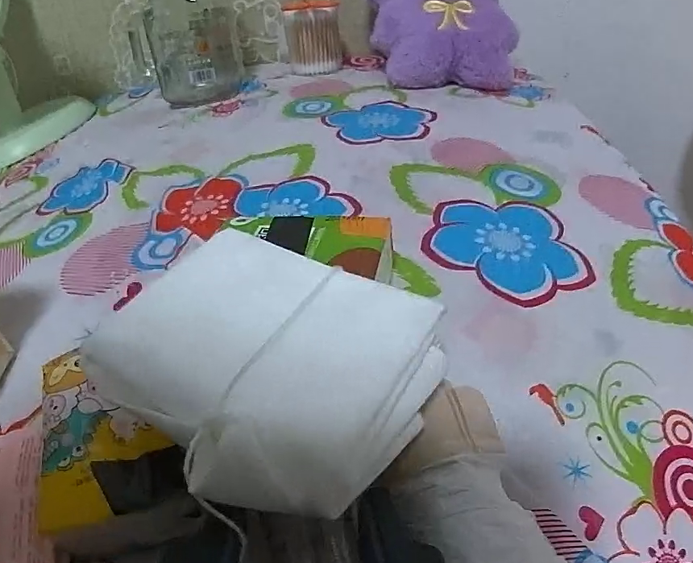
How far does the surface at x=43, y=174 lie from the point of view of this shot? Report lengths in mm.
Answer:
374 mm
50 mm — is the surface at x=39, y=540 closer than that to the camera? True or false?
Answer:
false
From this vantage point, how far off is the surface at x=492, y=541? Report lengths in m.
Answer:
0.101 m
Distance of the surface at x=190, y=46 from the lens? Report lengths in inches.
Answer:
16.0 in
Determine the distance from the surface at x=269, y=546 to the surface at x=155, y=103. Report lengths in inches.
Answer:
19.2 in
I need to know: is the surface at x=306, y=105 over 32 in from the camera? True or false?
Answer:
false
